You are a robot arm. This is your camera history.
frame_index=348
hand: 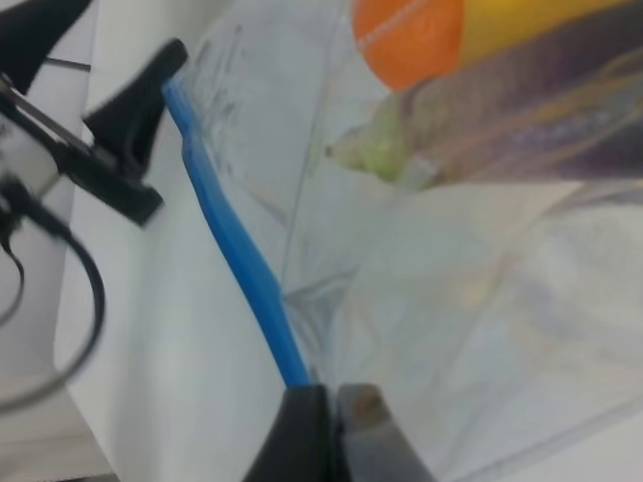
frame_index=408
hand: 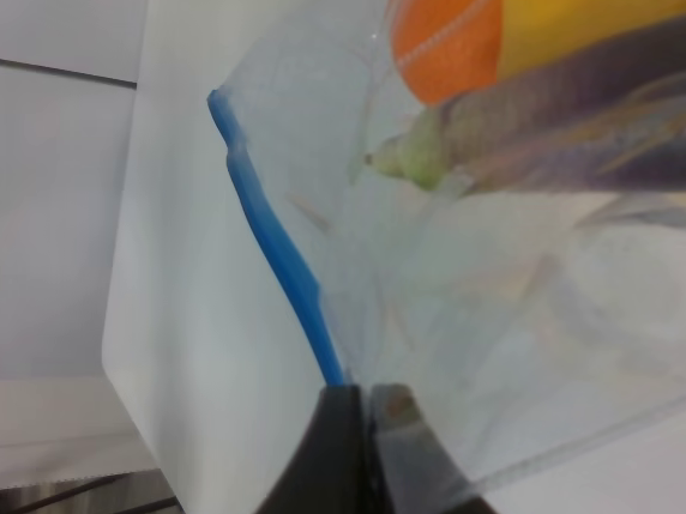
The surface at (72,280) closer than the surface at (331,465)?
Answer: No.
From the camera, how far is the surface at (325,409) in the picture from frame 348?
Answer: 105 millimeters.
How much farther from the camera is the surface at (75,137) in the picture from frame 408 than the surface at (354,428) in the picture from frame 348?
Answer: 740 millimeters.
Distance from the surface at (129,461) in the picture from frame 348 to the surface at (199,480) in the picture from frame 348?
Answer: 141 millimeters.
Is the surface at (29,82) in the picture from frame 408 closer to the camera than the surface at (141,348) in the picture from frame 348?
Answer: No.
